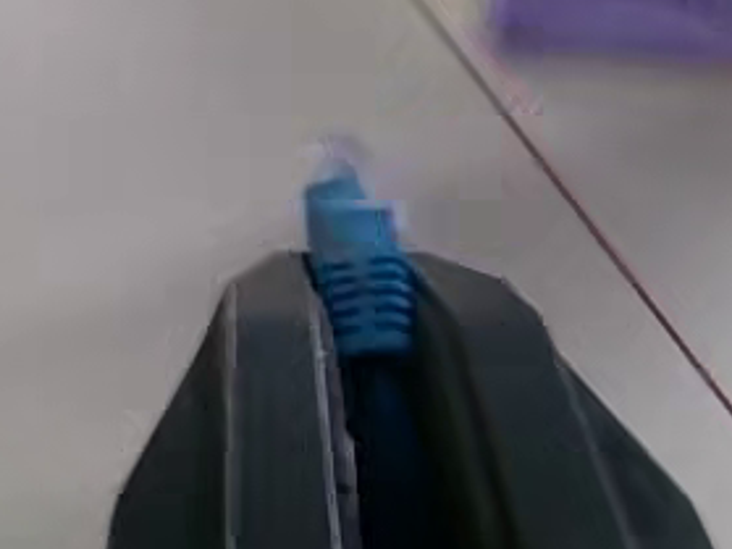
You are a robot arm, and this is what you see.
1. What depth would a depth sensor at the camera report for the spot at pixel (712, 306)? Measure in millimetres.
217
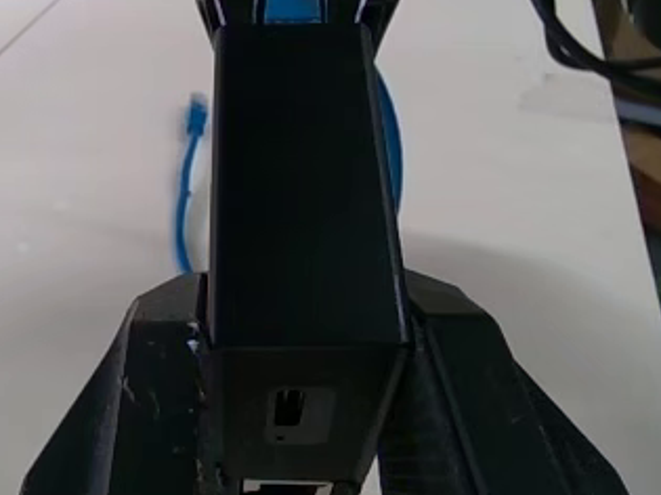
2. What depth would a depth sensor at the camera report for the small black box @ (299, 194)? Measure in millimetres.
84
